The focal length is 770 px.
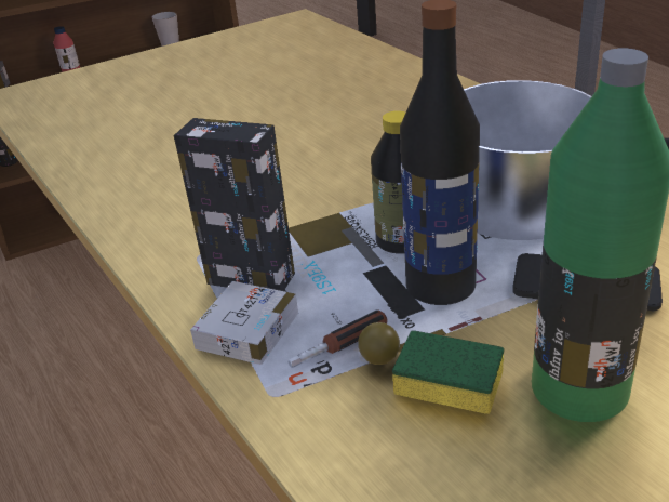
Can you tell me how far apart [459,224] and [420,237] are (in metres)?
0.04

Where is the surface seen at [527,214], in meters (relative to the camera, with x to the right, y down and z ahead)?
(0.220, -0.041, 0.865)

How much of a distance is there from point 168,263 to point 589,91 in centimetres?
204.8

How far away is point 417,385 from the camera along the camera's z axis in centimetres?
68.3

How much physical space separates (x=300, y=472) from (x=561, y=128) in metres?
0.58

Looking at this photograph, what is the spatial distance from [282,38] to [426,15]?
90.7 cm

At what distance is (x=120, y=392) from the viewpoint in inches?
78.26

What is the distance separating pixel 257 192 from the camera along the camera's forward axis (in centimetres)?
76.9

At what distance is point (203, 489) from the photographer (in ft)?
5.61

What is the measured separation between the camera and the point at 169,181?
107.5cm

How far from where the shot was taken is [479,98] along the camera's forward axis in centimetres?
98.6

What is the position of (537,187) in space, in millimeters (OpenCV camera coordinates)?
(225, -70, 844)

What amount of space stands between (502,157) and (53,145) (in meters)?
0.71

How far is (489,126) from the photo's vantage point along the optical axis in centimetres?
101.1

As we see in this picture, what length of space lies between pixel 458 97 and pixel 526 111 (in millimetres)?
337

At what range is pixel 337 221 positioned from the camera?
0.95 m

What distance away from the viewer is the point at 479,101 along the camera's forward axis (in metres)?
0.99

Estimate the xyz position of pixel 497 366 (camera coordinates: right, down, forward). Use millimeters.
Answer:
(145, 102, 676)
